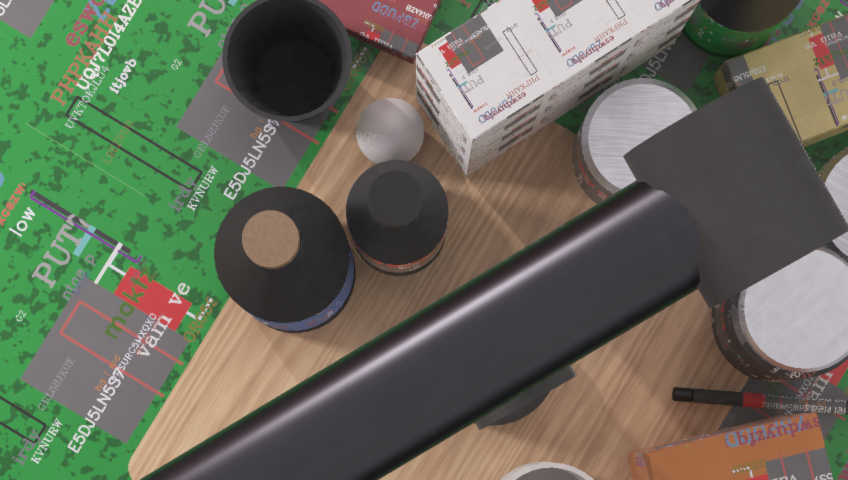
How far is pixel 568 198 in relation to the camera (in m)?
1.82

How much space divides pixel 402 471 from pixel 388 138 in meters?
0.21

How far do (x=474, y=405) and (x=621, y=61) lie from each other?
62.9 cm

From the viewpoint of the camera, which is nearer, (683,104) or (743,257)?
(743,257)

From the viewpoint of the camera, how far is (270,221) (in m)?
1.51

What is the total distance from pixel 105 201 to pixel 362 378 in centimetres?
73.4

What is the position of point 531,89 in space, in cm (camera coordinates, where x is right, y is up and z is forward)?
(6.0, 8.4, 160.6)

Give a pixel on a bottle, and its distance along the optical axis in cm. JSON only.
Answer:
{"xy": [397, 217], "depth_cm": 158.5}

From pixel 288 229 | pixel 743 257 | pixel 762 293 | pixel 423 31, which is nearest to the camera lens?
pixel 743 257

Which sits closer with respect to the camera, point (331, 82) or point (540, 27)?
point (540, 27)

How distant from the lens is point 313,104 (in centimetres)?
181.9

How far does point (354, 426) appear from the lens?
1107 mm

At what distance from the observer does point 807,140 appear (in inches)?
69.10

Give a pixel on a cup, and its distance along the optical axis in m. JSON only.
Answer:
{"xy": [287, 58], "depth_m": 1.821}

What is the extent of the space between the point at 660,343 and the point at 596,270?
0.72 metres

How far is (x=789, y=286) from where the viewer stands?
167.0 cm

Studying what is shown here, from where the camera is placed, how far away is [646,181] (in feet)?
3.63

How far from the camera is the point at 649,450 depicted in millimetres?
1694

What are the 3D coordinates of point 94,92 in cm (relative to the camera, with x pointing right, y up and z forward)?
(-20.9, 9.3, 182.3)
